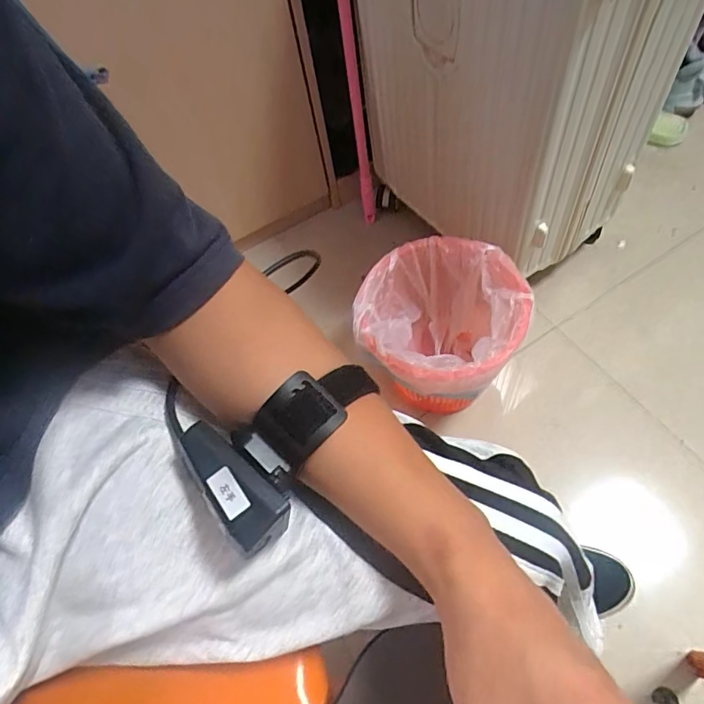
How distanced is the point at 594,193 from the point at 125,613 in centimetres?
82.8

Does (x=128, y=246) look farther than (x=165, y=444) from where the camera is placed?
No

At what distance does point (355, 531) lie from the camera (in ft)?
0.869

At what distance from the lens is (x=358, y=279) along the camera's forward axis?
1.156 metres

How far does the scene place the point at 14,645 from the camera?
0.836 ft

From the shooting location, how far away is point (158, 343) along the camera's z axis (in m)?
0.282

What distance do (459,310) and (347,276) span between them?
40.0 centimetres

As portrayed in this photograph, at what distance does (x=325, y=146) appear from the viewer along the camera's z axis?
1.047m

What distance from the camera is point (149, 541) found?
269 millimetres

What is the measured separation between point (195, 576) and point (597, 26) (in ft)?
2.078

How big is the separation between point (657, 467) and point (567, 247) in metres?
0.399

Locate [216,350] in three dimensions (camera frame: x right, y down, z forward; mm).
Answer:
(-73, -1, 261)

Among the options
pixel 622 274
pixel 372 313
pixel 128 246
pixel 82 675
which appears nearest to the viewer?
pixel 128 246

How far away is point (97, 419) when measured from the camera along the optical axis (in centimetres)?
28.3

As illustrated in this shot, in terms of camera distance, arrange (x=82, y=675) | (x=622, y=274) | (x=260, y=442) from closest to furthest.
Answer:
1. (x=260, y=442)
2. (x=82, y=675)
3. (x=622, y=274)

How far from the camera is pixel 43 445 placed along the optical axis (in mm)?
274

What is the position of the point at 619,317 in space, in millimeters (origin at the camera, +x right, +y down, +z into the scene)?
(486, -63, 888)

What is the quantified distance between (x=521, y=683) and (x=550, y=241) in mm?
778

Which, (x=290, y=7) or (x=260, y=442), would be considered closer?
(x=260, y=442)

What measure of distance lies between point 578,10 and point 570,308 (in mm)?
524

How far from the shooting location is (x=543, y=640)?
0.202 meters

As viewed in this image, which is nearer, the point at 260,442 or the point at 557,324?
the point at 260,442

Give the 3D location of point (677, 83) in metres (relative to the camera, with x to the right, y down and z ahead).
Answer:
(0.746, -0.616, 1.119)
